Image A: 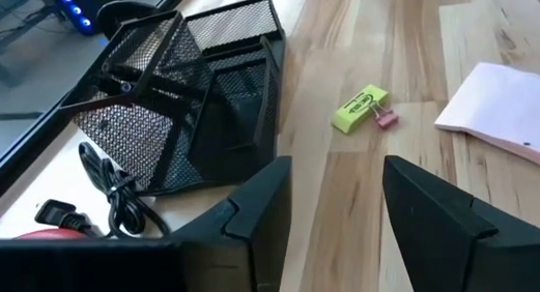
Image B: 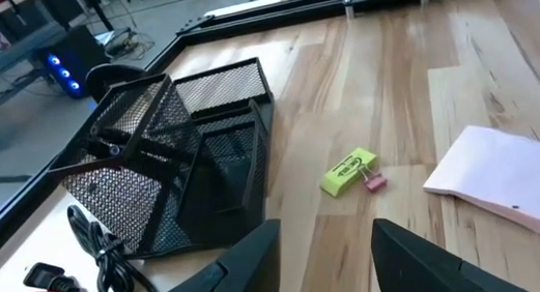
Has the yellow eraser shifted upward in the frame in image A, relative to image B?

yes

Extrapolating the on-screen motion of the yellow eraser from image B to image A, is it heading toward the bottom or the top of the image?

the top

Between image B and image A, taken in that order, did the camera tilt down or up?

down

